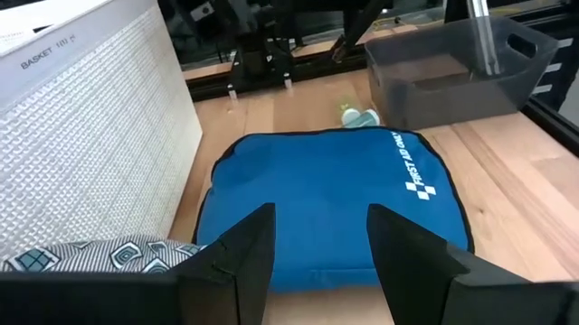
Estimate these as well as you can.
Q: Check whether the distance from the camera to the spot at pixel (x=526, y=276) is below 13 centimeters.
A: no
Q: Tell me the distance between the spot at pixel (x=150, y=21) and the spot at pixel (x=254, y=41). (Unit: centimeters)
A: 21.0
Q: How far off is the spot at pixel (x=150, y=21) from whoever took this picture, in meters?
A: 0.323
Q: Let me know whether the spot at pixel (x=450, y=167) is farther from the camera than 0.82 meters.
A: no
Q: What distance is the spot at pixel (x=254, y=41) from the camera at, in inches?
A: 19.8
